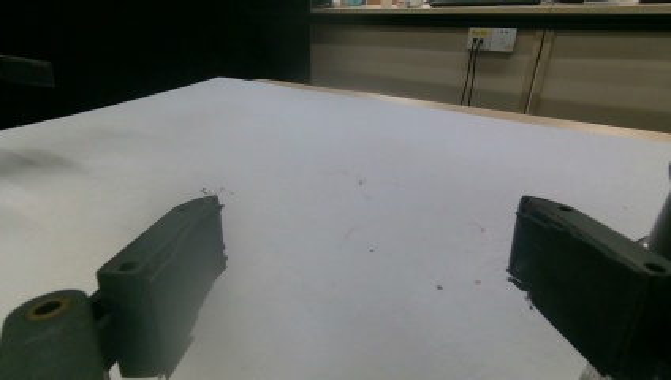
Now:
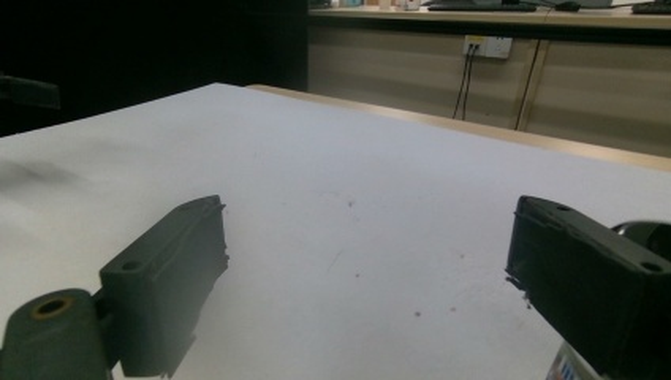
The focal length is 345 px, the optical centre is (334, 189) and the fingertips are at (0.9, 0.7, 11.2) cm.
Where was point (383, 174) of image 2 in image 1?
[394, 155]
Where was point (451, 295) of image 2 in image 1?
[474, 268]
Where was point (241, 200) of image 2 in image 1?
[246, 183]
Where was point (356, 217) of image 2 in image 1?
[368, 195]
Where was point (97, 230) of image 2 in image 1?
[97, 214]
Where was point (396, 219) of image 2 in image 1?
[409, 196]
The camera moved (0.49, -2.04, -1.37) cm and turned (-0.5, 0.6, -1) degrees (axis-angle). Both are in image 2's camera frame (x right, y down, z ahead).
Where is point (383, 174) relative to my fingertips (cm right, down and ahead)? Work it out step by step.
Match in image 1: (394, 155)
Lens distortion: small
Without the rotation = (394, 155) rotated by (0.5, -0.6, 1) degrees = (391, 153)
Parallax in y = 153 - 174 = -21 px
Pixels from centre = 153 - 189 = -36 px
Depth = (focal length * move down - pixels from centre * move ahead) / parallax = (345 * (-2.04) - (-36) * (-1.37)) / (-21) = (-703.8 - 49.32) / (-21) = -753.12 / (-21) = 35.9 cm
Right of the camera = (x - centre x) * depth / focal length = (383 - 334) * 35.9 / 345 = 5.1 cm
Down from the camera = (y - centre y) * depth / focal length = (174 - 189) * 35.9 / 345 = -1.6 cm
From the fingertips = (right, down, depth) - fingertips = (5.1, -1.6, 35.9) - (0.9, 0.7, 11.2) = (4.2, -2.3, 24.7) cm
If I closed now, would that point be between the fingertips? no
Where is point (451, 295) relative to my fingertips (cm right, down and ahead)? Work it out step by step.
Match in image 1: (474, 268)
Lens distortion: small
Without the rotation = (474, 268) rotated by (0.5, -0.6, 1) degrees = (468, 267)
Parallax in y = 267 - 295 = -28 px
Pixels from centre = 267 - 189 = 78 px
Depth = (focal length * move down - pixels from centre * move ahead) / parallax = (345 * (-2.04) - 78 * (-1.37)) / (-28) = (-703.8 - (-106.86)) / (-28) = -596.94 / (-28) = 21.3 cm
Right of the camera = (x - centre x) * depth / focal length = (451 - 334) * 21.3 / 345 = 7.2 cm
Down from the camera = (y - centre y) * depth / focal length = (295 - 189) * 21.3 / 345 = 6.5 cm
From the fingertips = (right, down, depth) - fingertips = (7.2, 6.5, 21.3) - (0.9, 0.7, 11.2) = (6.3, 5.8, 10.1) cm
If I closed now, would that point be between the fingertips? no
